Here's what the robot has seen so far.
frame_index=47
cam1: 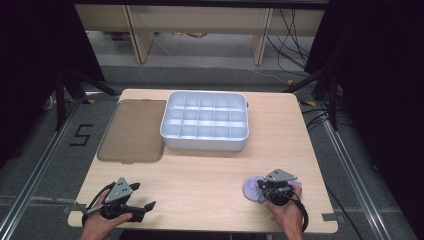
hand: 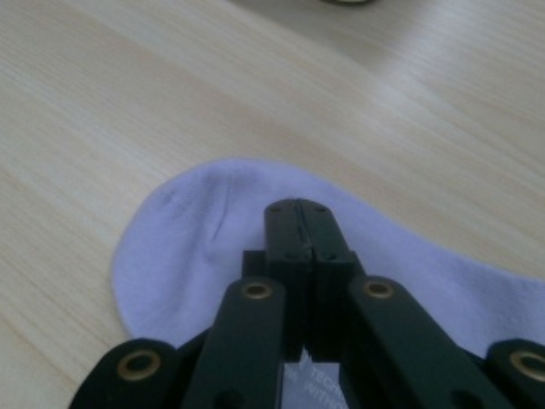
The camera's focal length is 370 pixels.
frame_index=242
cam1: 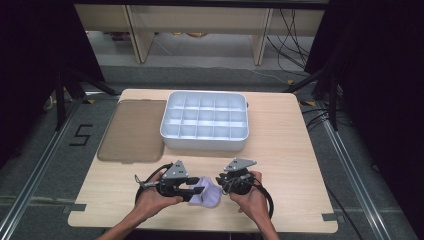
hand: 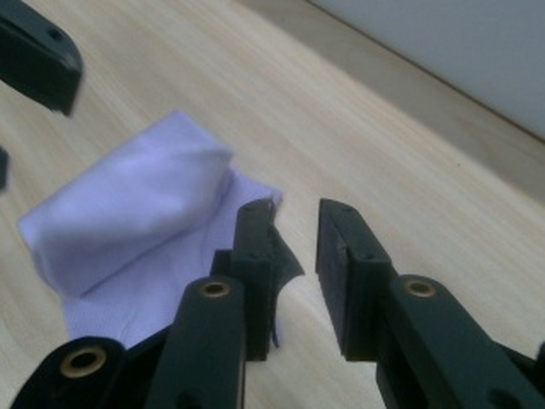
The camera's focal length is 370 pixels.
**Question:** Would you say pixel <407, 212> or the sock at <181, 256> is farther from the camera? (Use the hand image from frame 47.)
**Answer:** pixel <407, 212>

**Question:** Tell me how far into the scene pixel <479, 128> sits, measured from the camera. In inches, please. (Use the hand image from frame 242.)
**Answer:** 7.1 inches

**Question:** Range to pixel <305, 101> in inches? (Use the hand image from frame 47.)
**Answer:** 6.6 inches

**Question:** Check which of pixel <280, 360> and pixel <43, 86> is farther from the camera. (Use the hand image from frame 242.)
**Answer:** pixel <280, 360>

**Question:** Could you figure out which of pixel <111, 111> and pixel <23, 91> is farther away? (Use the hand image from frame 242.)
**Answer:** pixel <111, 111>

